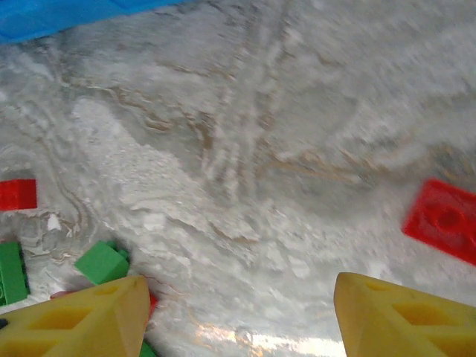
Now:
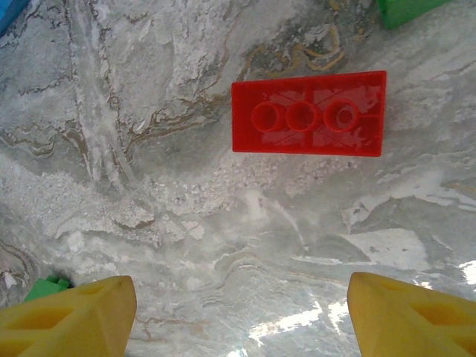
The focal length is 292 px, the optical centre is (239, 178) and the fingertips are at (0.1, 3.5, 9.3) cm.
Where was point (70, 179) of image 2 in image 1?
[176, 164]
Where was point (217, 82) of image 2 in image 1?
[388, 156]
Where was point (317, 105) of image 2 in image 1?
out of view
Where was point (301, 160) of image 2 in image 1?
[443, 257]
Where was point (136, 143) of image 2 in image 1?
[272, 167]
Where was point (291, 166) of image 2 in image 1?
[430, 259]
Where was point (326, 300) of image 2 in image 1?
out of view
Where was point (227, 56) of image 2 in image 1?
[411, 139]
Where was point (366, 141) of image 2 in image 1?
out of view
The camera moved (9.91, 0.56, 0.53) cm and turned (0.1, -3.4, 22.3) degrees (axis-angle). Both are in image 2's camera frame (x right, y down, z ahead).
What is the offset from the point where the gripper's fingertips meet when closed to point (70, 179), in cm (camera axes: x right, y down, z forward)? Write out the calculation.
Match in image 1: (176, 164)
Lens distortion: small
Corrected for the turn = (176, 164) rotated by (-0.1, 3.4, -22.3) degrees = (193, 186)
Parallax in x = 193 - 70 = 123 px
Pixels from centre = 193 - 239 = -46 px
Depth = (focal length · move right - pixels from centre · move ahead) / parallax = (292 · 9.91 - (-46) · 0.53) / 123 = (2893.72 - (-24.38)) / 123 = 2918.1 / 123 = 23.7 cm
Right of the camera ≈ -13.9 cm
Down from the camera ≈ 0.1 cm
From the fingertips = (right, down, depth) - fingertips = (-13.9, 0.1, 23.7) - (0.1, 3.5, 9.3) = (-14.0, -3.4, 14.4) cm
Between the fingers? no
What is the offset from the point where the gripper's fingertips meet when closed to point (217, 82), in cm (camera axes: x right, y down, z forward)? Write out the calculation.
Match in image 1: (388, 156)
Lens distortion: small
Corrected for the turn = (388, 156) rotated by (-0.1, 3.4, -22.3) degrees = (390, 96)
Parallax in x = 390 - 217 = 173 px
Pixels from centre = 390 - 239 = 151 px
Depth = (focal length · move right - pixels from centre · move ahead) / parallax = (292 · 9.91 - 151 · 0.53) / 173 = (2893.72 - 80.03) / 173 = 2813.69 / 173 = 16.3 cm
Right of the camera = (x - centre x) · depth / focal length = (217 - 239) · 16.3 / 292 = -1.2 cm
Down from the camera = (y - centre y) · depth / focal length = (82 - 178) · 16.3 / 292 = -5.4 cm
From the fingertips = (right, down, depth) - fingertips = (-1.2, -5.4, 16.3) - (0.1, 3.5, 9.3) = (-1.3, -8.9, 7.0) cm
Between the fingers? no
